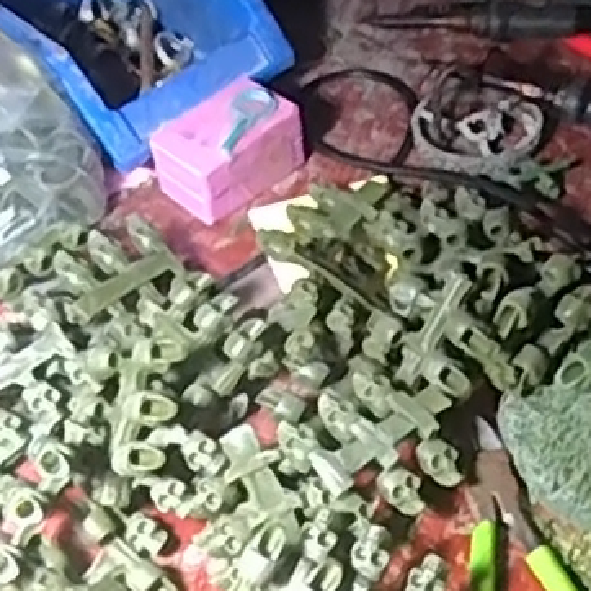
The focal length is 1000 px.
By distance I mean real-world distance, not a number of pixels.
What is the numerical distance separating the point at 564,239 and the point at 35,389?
24.7 centimetres

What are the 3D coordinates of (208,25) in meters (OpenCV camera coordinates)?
(-0.052, -0.161, 0.602)

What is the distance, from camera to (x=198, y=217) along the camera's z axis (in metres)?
0.52

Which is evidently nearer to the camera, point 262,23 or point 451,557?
point 451,557

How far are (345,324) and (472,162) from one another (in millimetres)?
144

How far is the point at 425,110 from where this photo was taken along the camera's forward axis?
0.54 metres

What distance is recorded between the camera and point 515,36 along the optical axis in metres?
0.58

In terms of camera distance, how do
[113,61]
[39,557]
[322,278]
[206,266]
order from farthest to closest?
[113,61] > [206,266] > [322,278] > [39,557]

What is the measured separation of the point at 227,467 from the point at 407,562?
0.258 feet

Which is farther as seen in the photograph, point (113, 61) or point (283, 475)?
point (113, 61)

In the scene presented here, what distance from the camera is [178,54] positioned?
0.62 m

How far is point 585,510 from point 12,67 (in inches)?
13.87

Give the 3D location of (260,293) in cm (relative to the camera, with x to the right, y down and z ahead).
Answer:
(-1.7, -0.1, 49.0)

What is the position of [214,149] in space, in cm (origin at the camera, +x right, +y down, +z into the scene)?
(-4.0, -7.3, 50.2)

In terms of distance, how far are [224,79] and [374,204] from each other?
0.12m

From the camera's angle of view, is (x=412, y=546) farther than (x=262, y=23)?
No

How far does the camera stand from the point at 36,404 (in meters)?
0.42

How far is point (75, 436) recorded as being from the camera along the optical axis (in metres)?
0.39

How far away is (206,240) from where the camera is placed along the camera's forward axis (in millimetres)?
514

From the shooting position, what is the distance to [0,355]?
0.43m

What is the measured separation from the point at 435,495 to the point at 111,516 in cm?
12.7

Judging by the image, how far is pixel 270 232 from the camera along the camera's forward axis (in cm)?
48.7

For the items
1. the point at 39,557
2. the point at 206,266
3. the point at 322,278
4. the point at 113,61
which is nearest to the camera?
the point at 39,557
